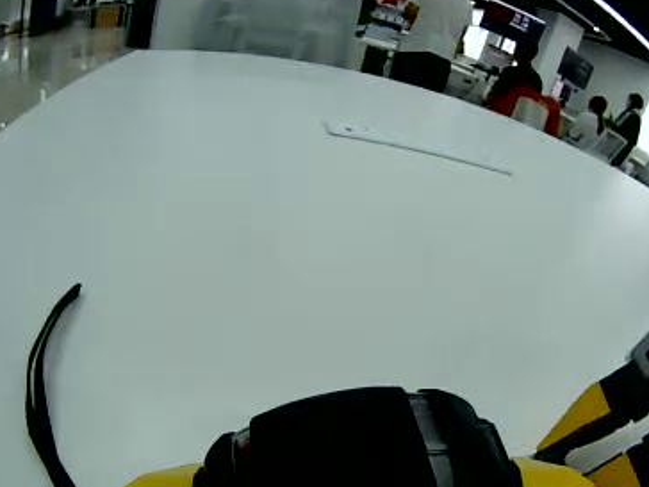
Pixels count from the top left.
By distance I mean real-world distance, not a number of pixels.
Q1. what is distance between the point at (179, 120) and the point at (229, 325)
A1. They're about 31.6 centimeters apart.

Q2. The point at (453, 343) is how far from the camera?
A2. Roughly 21.4 centimeters from the viewpoint.

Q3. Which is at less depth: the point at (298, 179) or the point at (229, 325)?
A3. That's the point at (229, 325).

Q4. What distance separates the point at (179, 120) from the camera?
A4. Around 41.3 centimeters.

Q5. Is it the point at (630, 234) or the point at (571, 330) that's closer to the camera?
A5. The point at (571, 330) is closer.

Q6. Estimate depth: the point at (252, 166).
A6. Looks like 34.7 centimeters.

